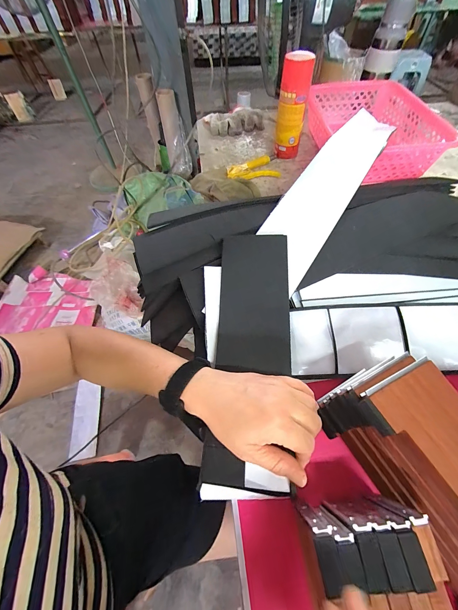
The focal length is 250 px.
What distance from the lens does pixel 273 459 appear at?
0.24 metres

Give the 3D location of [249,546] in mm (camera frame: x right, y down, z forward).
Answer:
(20, 231, 245)

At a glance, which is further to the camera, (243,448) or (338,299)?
(338,299)

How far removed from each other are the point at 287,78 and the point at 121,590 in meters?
0.95

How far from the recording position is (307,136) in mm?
708

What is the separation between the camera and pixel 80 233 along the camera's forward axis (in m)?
1.62

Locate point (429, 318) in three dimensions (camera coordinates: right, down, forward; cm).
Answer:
(28.6, 1.8, 35.4)

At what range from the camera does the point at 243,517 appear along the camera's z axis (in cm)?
25.8

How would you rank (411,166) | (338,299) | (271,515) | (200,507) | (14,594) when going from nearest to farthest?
(14,594) → (271,515) → (338,299) → (200,507) → (411,166)

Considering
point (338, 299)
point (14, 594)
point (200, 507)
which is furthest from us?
point (200, 507)

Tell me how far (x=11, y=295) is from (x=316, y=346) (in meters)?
1.64

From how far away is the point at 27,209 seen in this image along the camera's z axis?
6.612 ft

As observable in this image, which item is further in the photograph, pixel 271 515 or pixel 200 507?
pixel 200 507

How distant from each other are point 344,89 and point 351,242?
0.60 meters

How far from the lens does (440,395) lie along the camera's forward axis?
217 millimetres

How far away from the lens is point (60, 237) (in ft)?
5.15

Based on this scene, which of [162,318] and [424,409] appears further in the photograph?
[162,318]

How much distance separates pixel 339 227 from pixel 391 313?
0.15 m

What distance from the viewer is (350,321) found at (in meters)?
0.34

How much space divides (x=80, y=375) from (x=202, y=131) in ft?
2.40

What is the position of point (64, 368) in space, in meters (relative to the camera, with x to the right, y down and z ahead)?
(-0.205, 0.078, 0.311)

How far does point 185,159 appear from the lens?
55.24 inches

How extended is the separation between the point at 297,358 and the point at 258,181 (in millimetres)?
447
